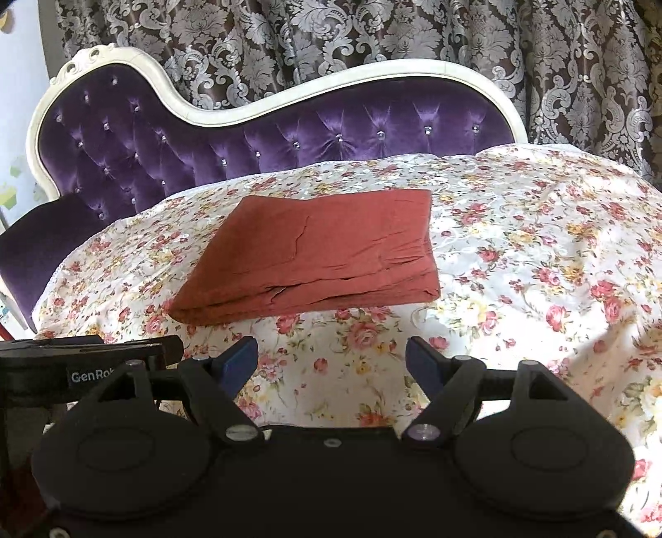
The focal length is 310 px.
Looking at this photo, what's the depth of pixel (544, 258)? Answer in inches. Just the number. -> 10.5
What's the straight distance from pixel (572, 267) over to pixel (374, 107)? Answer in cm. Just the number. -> 46.1
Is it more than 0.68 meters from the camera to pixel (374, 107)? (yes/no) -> No.
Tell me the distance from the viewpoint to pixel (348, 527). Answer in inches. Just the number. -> 1.4
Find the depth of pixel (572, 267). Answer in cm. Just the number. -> 24.3
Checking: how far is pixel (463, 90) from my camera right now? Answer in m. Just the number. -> 0.495
